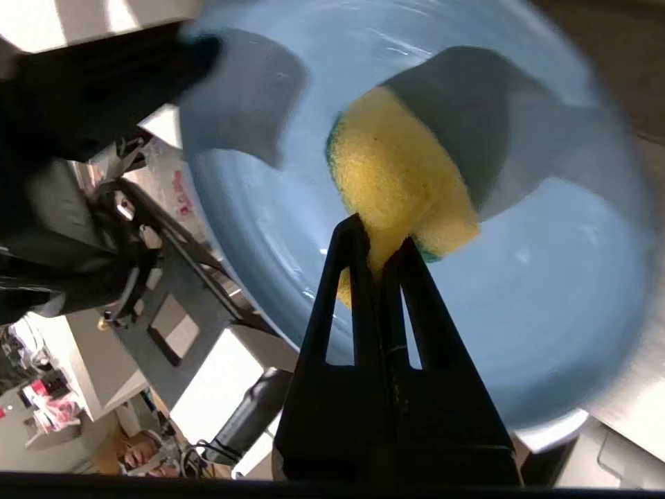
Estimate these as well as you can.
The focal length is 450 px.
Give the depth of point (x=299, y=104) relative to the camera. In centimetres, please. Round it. Estimated at 19 centimetres.
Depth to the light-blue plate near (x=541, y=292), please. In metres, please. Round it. The light-blue plate near (x=541, y=292) sits about 0.17 metres away.
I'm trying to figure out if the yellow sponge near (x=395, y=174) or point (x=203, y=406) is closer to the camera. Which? The nearer one is the yellow sponge near (x=395, y=174).
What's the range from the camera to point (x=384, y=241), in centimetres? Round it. I'd say 11 centimetres.
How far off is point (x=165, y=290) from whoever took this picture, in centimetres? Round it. It's roughly 44 centimetres from the lens.
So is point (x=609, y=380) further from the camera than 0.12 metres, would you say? Yes
